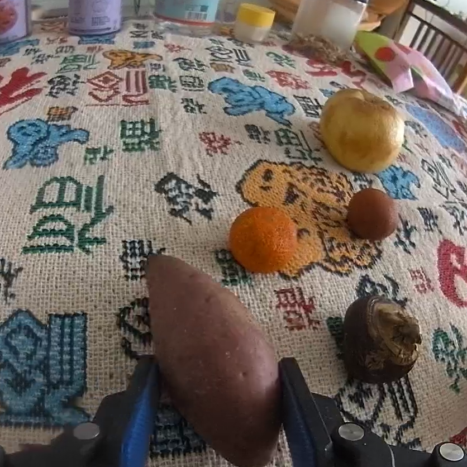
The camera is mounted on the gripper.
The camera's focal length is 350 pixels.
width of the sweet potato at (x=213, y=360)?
0.039 m.
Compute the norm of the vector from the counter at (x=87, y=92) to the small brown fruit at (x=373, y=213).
0.227 m.
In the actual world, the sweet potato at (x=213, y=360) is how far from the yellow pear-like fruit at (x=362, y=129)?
0.186 m.
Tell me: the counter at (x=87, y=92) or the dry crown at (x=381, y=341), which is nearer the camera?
The dry crown.
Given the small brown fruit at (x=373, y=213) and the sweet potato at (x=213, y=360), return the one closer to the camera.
The sweet potato.
